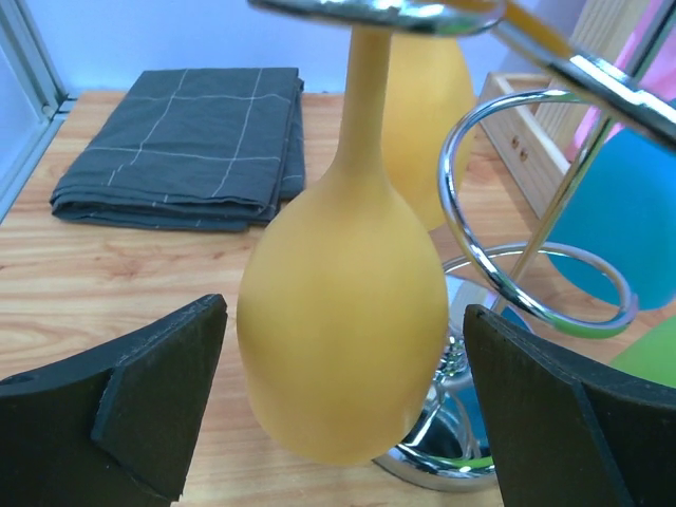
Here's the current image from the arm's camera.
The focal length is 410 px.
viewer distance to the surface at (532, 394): 9 cm
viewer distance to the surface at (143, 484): 9 cm
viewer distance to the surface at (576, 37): 35 cm
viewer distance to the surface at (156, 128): 40 cm
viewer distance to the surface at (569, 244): 23 cm
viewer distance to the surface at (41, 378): 7 cm
